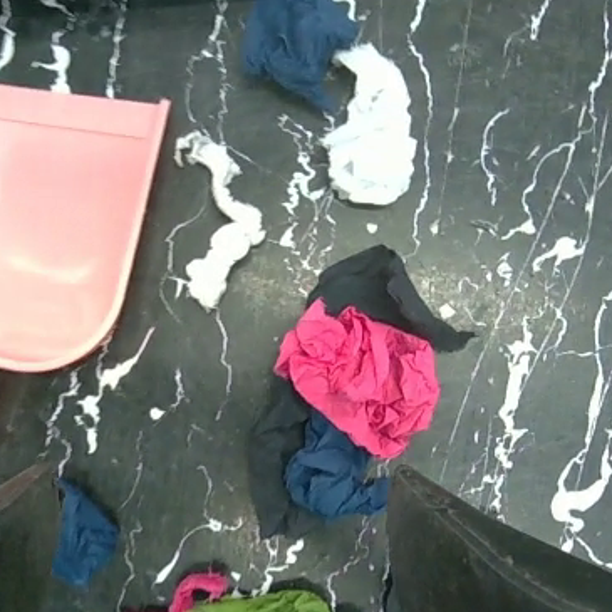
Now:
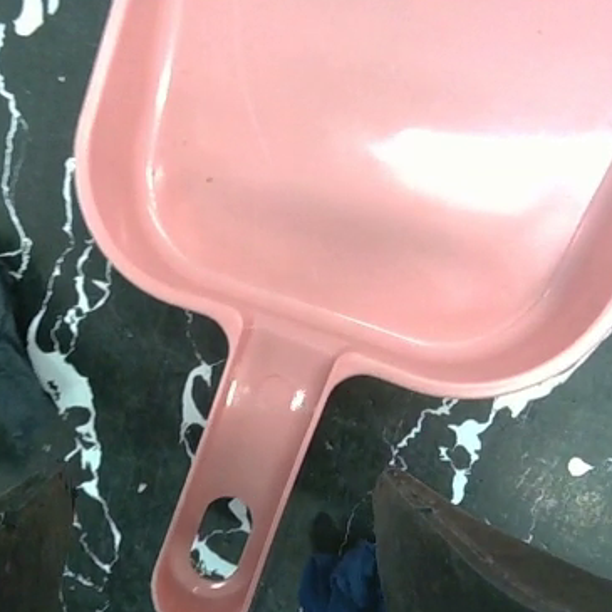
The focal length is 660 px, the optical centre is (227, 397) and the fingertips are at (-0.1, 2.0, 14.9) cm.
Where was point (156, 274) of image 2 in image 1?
out of view
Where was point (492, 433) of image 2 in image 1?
[103, 401]
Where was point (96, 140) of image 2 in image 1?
out of view
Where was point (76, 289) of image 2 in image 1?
out of view
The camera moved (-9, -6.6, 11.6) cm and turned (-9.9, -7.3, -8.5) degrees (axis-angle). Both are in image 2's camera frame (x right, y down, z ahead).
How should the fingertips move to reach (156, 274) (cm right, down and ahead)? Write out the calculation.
Match in image 1: out of view, so can't triangulate
Depth by eye ≈ 17.1 cm
Right of the camera = (x - centre x) × depth / focal length = (156 - 227) × 17.1 / 660 = -1.8 cm
Down from the camera = (y - centre y) × depth / focal length = (274 - 397) × 17.1 / 660 = -3.2 cm
Offset = (right, down, depth) - fingertips = (-1.8, -3.2, 17.1) - (-0.1, 2.0, 14.9) = (-1.7, -5.2, 2.2) cm
Between the fingers? no
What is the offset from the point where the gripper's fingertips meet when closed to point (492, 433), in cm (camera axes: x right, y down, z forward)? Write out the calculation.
Match in image 1: (103, 401)
Lens distortion: small
Without the rotation = (103, 401) rotated by (9.9, 7.3, 8.5) degrees = (196, 275)
Shift in x = 196 - 492 = -296 px
Pixels from centre = 196 - 227 = -31 px
Depth = (focal length × move right - pixels from centre × move ahead) / shift = (660 × (-9) - (-31) × 11.6) / (-296) = (-5940 - (-359.6)) / (-296) = -5580.4 / (-296) = 18.9 cm
Right of the camera = (x - centre x) × depth / focal length = (492 - 227) × 18.9 / 660 = 7.6 cm
Down from the camera = (y - centre y) × depth / focal length = (433 - 397) × 18.9 / 660 = 1.0 cm
Offset = (right, down, depth) - fingertips = (7.6, 1.0, 18.9) - (-0.1, 2.0, 14.9) = (7.7, -1.0, 4.0) cm
Between the fingers? no
